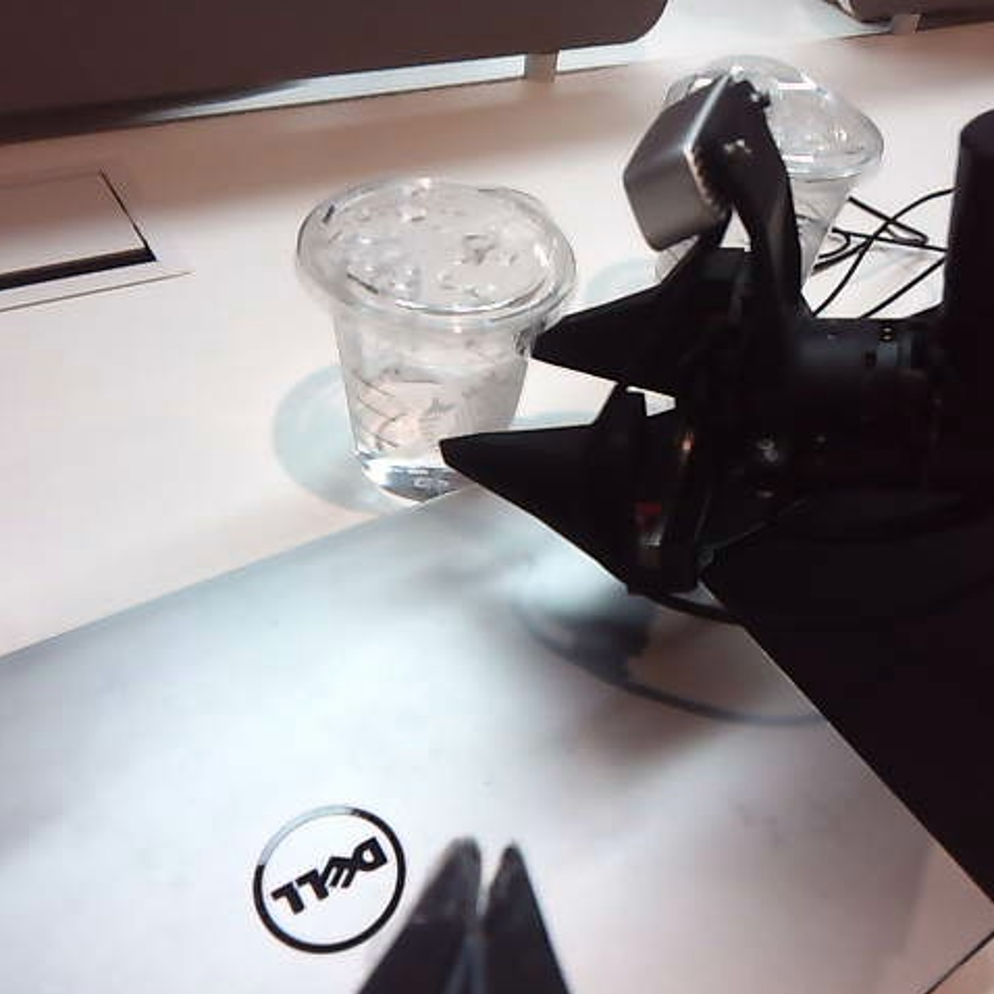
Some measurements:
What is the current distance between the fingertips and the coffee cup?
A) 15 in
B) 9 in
B) 9 in
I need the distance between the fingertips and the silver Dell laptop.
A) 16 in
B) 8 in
B) 8 in
